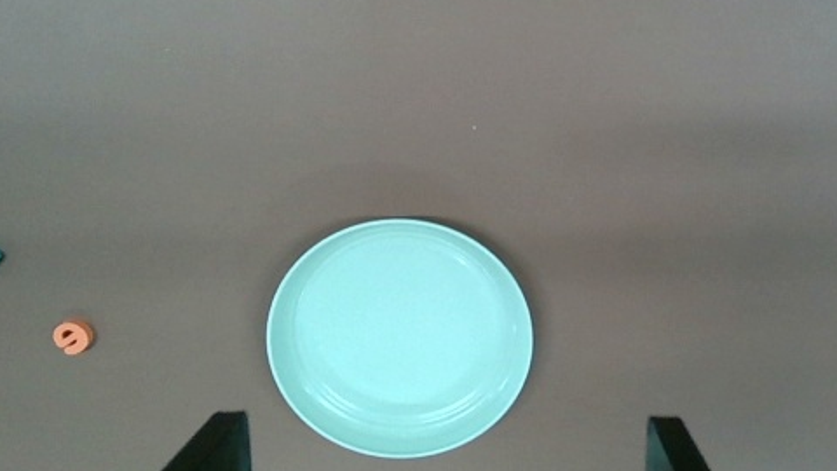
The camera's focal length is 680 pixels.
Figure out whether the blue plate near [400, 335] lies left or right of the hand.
Easy: left.
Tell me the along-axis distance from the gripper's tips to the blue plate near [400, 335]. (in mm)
Around 351 mm forward.
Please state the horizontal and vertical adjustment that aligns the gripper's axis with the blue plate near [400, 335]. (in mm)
Shift 63 mm left and 97 mm down.
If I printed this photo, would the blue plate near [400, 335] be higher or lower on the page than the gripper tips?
The blue plate near [400, 335] is higher in the photo.
